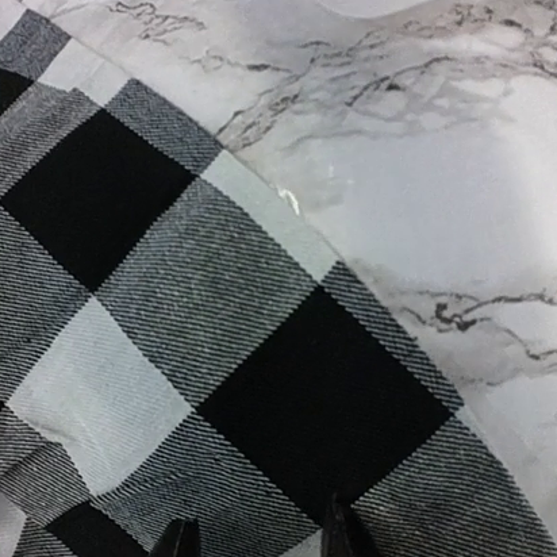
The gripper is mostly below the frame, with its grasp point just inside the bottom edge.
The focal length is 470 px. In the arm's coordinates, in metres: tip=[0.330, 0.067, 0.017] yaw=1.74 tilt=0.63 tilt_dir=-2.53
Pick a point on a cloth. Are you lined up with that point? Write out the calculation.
Cloth: pixel (93, 323)
Spot straight below the gripper: (258, 531)
Error right in the image ≈ -0.040 m
Error up in the image ≈ 0.048 m
Image right, in the arm's axes = (cos(yaw), sin(yaw)) = (cos(1.74), sin(1.74)) = (-0.168, 0.986)
Image up, in the arm's axes = (-sin(yaw), cos(yaw)) = (-0.986, -0.168)
Move = error right × image right + error up × image up = -0.040 × (-0.168, 0.986) + 0.048 × (-0.986, -0.168) = (-0.041, -0.048) m
Target = tip + move = (0.330, 0.067) + (-0.041, -0.048) = (0.289, 0.019) m
Distance to move = √((-0.041)² + (-0.048)²) = 0.063 m
Lined up (within 0.02 m)? 0.063 ≥ 0.02, so no
